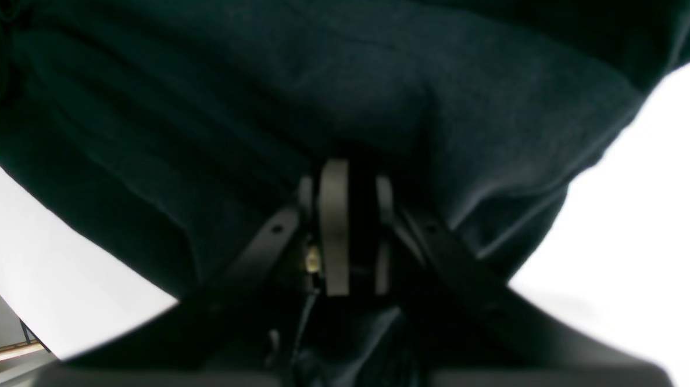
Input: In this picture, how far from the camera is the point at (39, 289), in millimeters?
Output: 223 millimeters
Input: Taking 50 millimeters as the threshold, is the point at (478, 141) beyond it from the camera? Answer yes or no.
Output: yes
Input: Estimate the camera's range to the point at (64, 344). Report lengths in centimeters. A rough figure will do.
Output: 22 centimeters
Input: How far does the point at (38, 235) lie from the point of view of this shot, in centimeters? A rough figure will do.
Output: 22 centimeters
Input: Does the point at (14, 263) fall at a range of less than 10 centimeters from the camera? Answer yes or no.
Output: no
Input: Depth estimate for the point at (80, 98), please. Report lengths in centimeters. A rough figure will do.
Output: 14 centimeters
